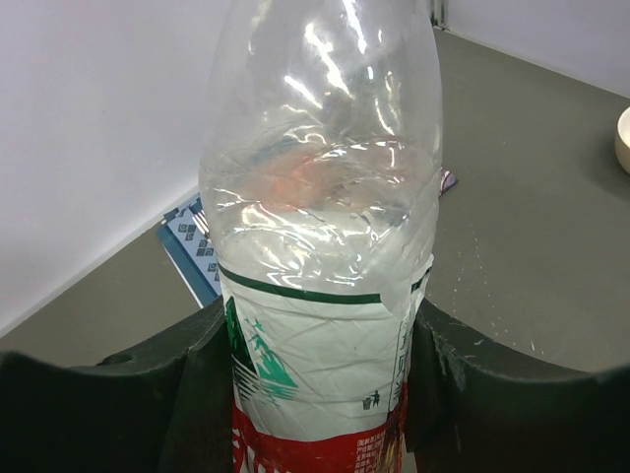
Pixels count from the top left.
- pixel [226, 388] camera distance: 10 cm
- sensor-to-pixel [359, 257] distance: 8 cm
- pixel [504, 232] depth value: 49 cm
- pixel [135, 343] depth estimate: 55 cm
